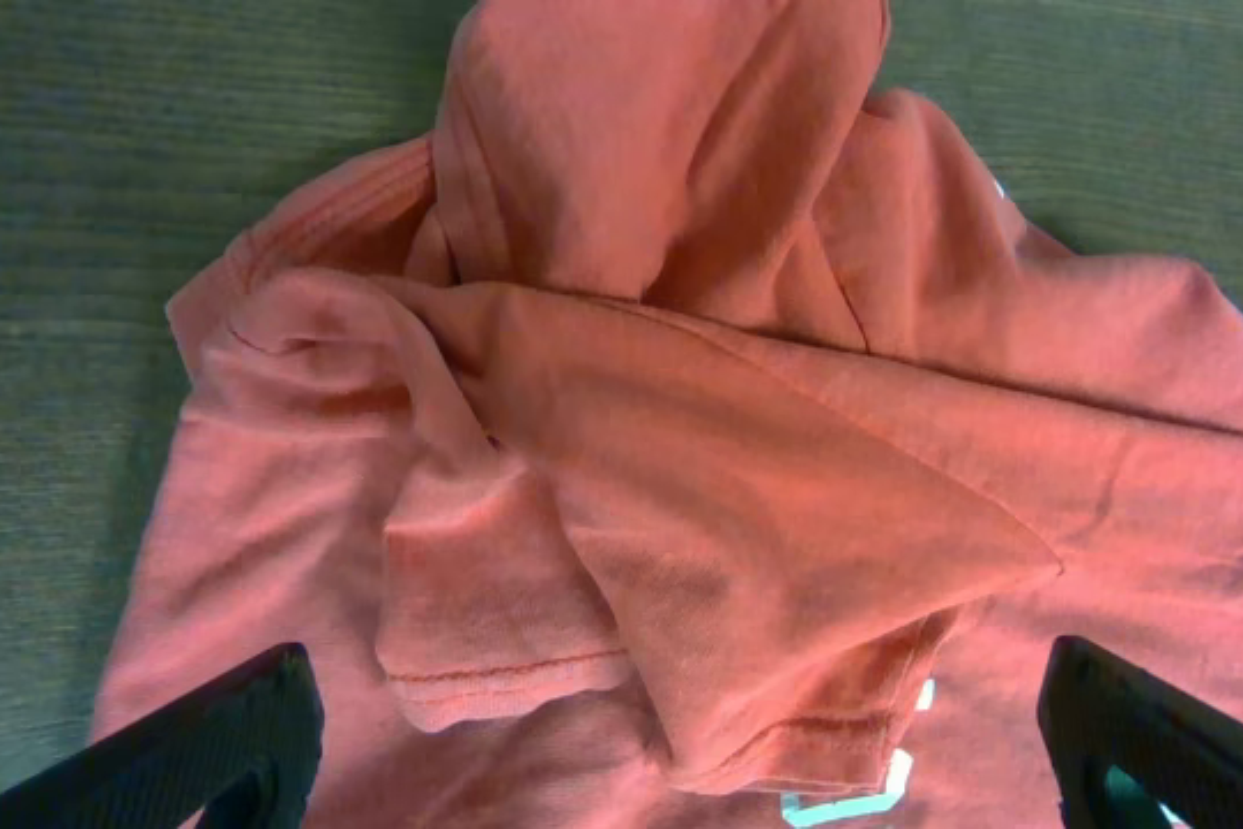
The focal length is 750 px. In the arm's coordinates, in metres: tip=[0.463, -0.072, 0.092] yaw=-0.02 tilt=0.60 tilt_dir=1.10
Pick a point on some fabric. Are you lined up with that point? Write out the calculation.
Fabric: at (687, 445)
Where the gripper would land if lowered straight down: (587, 593)
Gap right in the image ~ 0.019 m
Gap up in the image ~ 0.032 m
Image right, in the arm's axes = (cos(yaw), sin(yaw)) = (cos(-0.02), sin(-0.02)) = (1.000, -0.020)
Image up, in the arm's axes = (-sin(yaw), cos(yaw)) = (0.020, 1.000)
Move = gap right * image right + gap up * image up = 0.019 * (1.000, -0.020) + 0.032 * (0.020, 1.000) = (0.020, 0.032) m
Goal = tip + move = (0.463, -0.072) + (0.020, 0.032) = (0.483, -0.040) m
Length of the move = sqrt(0.020**2 + 0.032**2) = 0.038 m
Lined up (within 0.02 m)? 0.038 >= 0.02, so no
